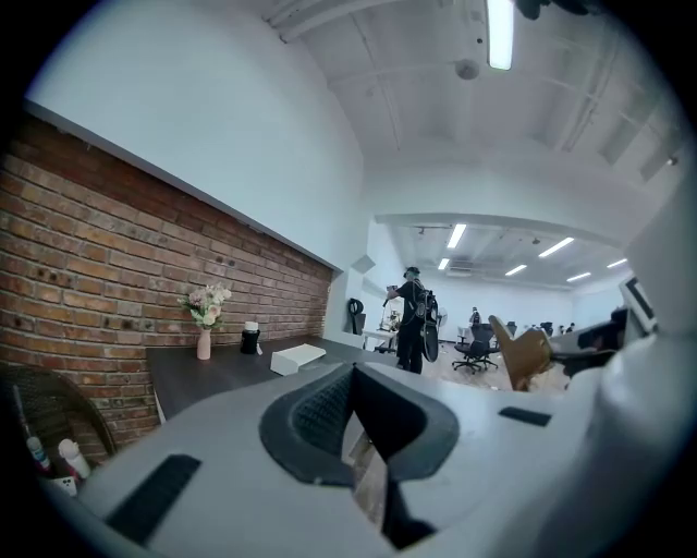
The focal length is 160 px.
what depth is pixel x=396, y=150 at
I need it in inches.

72.2

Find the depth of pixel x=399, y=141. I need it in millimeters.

1681

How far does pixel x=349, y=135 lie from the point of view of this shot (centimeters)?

152.2

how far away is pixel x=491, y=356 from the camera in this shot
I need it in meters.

3.450

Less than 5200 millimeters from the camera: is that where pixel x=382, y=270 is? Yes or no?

Yes

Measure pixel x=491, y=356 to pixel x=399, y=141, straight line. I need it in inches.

211.5

